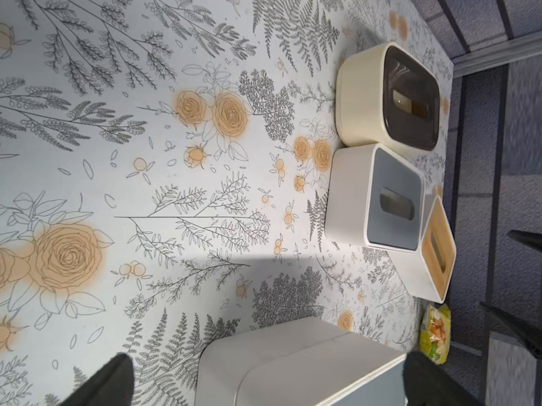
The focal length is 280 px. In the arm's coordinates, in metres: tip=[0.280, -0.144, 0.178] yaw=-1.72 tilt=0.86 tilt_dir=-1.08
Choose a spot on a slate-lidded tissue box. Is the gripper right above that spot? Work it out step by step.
Slate-lidded tissue box: at (300, 387)
Going straight down, the gripper lands at: (121, 280)
Offset right in the picture ≈ 0.091 m
Offset up in the picture ≈ -0.071 m
Picture right, in the arm's axes = (cos(yaw), sin(yaw)) = (cos(-1.72), sin(-1.72)) = (-0.149, -0.989)
Picture up, in the arm's axes = (-sin(yaw), cos(yaw)) = (0.989, -0.149)
Move = offset right × picture right + offset up × picture up = 0.091 × (-0.149, -0.989) + (-0.071) × (0.989, -0.149) = (-0.084, -0.079) m
Goal = tip + move = (0.280, -0.144) + (-0.084, -0.079) = (0.196, -0.223) m
Length of the move = √((-0.084)² + (-0.079)²) = 0.115 m
Lined up (within 0.02 m)? 0.115 ≥ 0.02, so no
